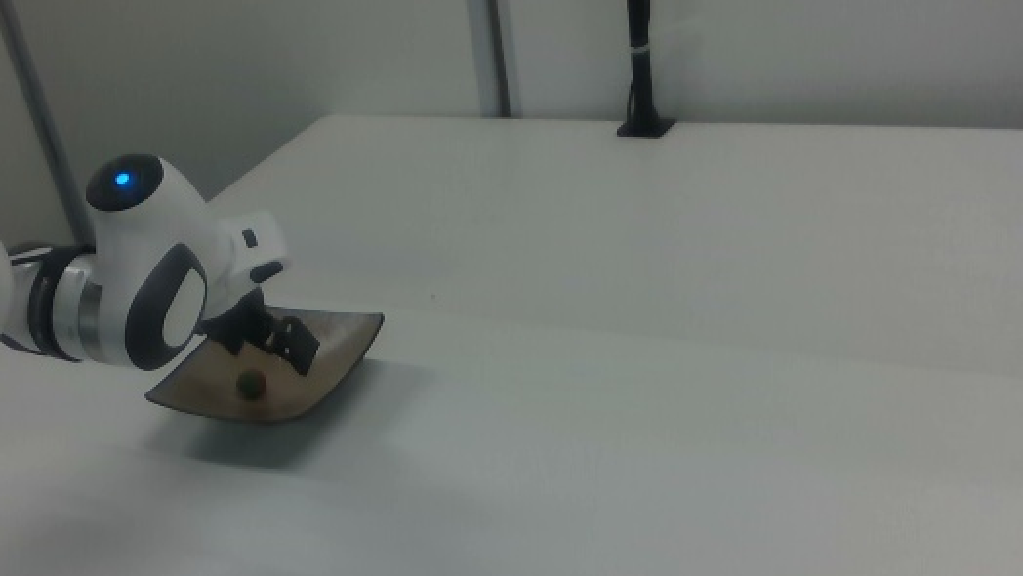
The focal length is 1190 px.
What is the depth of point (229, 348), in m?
1.299
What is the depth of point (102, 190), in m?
1.000
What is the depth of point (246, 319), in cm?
117.1
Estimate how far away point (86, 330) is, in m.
1.001
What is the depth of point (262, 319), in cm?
119.3
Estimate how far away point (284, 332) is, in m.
1.189
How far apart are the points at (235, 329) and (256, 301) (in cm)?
3.5
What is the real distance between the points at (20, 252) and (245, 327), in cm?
23.2
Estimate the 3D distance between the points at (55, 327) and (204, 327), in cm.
18.4
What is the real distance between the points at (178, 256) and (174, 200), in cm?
4.8
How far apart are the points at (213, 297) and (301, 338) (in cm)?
12.9
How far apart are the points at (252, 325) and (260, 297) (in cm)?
2.9
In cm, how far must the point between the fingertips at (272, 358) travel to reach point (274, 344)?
7.4
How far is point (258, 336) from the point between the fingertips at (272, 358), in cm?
9.1
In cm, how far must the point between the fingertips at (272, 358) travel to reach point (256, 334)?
9.5
